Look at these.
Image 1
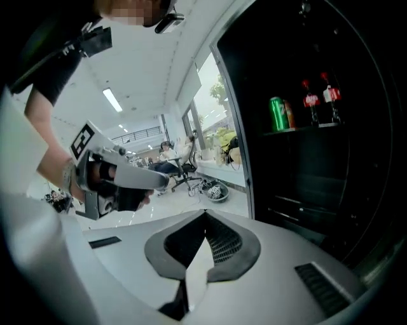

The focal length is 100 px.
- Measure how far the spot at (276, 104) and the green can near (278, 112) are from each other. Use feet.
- Approx. 0.1 feet
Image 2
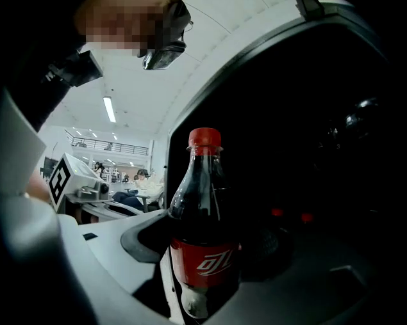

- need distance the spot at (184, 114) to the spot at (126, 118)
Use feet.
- Approx. 12.6 feet
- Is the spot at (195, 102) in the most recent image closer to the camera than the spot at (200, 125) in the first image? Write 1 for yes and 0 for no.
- 1
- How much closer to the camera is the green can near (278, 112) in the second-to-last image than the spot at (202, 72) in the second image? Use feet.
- 3.6 feet
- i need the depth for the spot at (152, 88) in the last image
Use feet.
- Approx. 5.8 feet
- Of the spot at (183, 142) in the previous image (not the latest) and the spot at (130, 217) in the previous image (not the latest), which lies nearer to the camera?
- The spot at (130, 217) in the previous image (not the latest)
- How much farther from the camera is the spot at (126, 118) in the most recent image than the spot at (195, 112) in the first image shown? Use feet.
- 1.2 feet
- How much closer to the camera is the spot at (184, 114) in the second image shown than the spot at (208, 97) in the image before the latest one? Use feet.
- 5.2 feet
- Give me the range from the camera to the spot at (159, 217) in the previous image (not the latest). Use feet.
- Approx. 3.5 feet
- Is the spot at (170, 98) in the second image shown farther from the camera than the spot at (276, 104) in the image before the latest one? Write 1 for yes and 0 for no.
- 1
